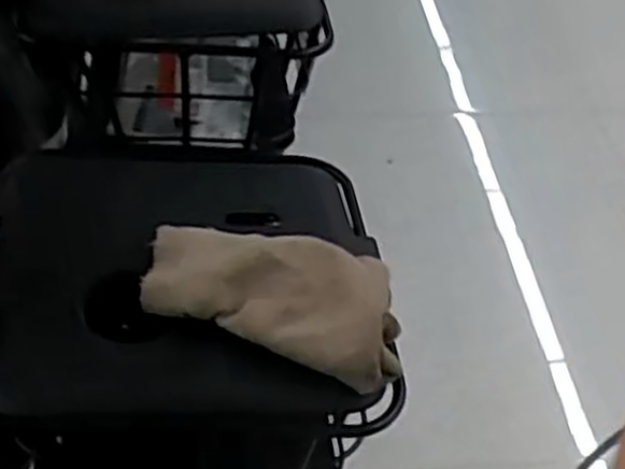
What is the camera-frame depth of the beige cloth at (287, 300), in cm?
64.1
